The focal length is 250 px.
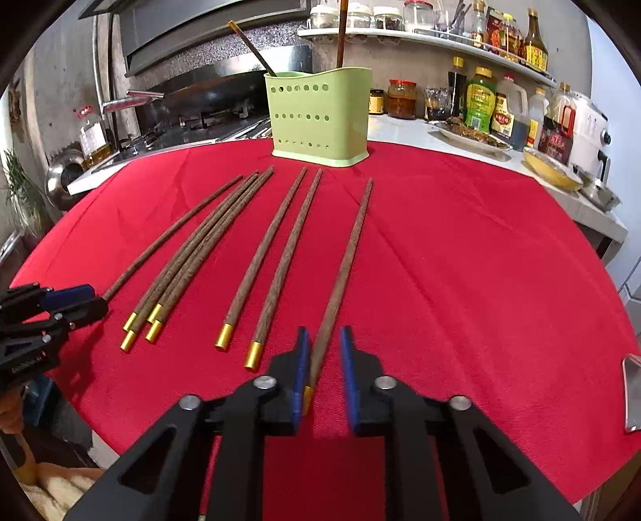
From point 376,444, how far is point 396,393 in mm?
46

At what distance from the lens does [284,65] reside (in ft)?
2.035

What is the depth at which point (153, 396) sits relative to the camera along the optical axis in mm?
105

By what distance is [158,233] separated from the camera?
217 mm

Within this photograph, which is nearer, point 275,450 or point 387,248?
point 275,450

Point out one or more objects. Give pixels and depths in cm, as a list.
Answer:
- red table (481, 261): 17.5 cm
- green holder (321, 116): 26.7 cm

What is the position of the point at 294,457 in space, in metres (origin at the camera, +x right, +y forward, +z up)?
(-0.013, 0.090, -0.084)

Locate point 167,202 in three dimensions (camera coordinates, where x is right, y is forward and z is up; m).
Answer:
(-0.203, 0.266, 0.093)

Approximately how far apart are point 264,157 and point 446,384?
1.213 feet

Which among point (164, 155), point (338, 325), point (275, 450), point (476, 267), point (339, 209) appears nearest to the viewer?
point (275, 450)

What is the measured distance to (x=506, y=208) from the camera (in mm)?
237

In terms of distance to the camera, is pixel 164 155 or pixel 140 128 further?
pixel 140 128

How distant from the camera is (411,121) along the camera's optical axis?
61.6cm

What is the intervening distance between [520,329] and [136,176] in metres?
0.630

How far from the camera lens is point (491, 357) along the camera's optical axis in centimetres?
11.8

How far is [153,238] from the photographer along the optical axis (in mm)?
211

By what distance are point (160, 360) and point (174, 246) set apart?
0.385 ft

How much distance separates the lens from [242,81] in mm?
486
